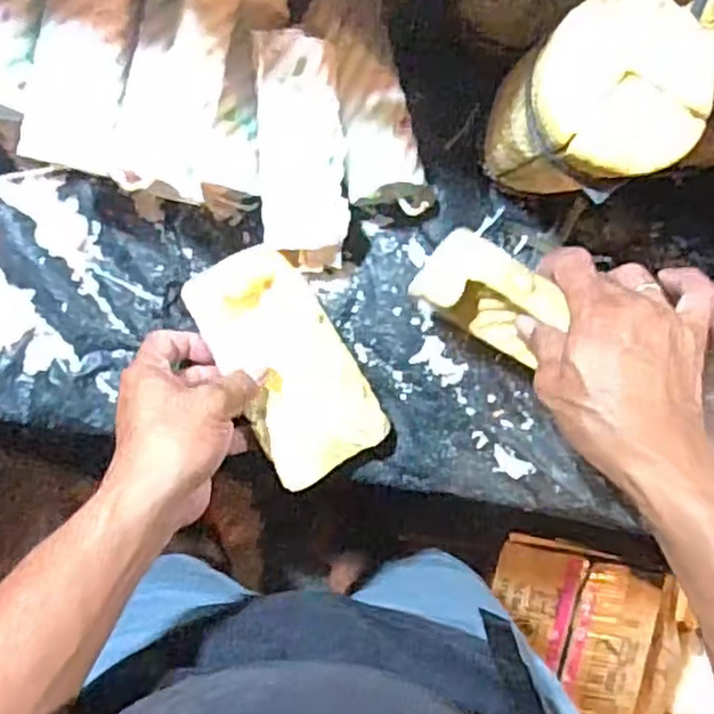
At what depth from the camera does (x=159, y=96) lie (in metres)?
0.460

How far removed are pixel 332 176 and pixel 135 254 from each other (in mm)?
154

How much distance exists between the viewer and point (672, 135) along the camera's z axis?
1.271 ft

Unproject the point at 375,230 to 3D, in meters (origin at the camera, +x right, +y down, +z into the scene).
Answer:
(0.014, -0.091, 0.538)

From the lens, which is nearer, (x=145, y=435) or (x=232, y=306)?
(x=145, y=435)

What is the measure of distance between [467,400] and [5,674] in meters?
0.330

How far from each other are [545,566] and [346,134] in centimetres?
62.5

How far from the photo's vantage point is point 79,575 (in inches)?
14.92

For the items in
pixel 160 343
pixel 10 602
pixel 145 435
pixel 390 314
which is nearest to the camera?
pixel 10 602

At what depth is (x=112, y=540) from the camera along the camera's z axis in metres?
0.392

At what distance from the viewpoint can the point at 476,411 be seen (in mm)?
539

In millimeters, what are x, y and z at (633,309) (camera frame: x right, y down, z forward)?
(150, -26, 404)

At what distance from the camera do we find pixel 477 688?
426 mm

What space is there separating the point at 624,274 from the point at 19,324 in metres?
0.412

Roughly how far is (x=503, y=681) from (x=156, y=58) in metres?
0.430

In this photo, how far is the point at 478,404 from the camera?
54.0cm

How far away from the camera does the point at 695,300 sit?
439mm

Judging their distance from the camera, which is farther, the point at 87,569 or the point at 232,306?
the point at 232,306

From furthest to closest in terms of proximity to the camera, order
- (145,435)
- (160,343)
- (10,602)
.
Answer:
(160,343), (145,435), (10,602)

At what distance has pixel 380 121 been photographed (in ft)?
1.613

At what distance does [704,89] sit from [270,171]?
26.4 cm

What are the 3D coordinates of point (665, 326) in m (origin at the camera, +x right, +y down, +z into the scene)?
(0.170, -0.017, 0.408)
